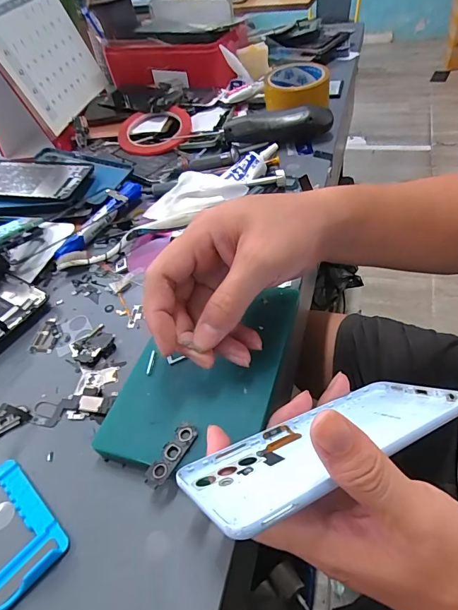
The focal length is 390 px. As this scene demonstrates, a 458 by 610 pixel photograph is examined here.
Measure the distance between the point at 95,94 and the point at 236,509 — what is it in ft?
2.295

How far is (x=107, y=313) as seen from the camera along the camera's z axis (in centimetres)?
37.2

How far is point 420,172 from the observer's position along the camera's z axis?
1.661 meters

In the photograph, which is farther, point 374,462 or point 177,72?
point 177,72

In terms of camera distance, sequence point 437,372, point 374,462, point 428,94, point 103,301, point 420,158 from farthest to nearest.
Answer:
point 428,94 > point 420,158 > point 437,372 > point 103,301 > point 374,462

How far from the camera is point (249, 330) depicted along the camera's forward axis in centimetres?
28.3

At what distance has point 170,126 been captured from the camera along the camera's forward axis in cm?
58.5

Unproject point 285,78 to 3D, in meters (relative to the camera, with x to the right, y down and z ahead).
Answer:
(0.088, -0.342, 0.587)

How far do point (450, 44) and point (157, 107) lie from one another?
7.704ft

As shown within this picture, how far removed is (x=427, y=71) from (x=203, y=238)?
273.4cm

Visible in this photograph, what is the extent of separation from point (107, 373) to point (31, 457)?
0.076m

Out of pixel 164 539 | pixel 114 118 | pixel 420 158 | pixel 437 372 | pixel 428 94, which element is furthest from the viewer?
pixel 428 94

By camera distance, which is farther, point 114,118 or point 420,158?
point 420,158

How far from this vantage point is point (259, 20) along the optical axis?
121.8 centimetres

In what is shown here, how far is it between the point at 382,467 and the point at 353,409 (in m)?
0.101

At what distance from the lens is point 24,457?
0.947ft

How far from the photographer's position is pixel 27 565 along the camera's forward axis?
0.769 ft

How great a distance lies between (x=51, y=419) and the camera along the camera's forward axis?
1.003 feet

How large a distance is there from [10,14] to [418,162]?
163.9cm

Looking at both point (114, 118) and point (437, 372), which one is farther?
point (114, 118)

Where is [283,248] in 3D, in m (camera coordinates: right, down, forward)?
(0.035, -0.035, 0.242)

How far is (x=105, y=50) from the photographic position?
68.5 cm

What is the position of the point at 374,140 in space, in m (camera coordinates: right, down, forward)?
(0.707, -0.790, 1.849)
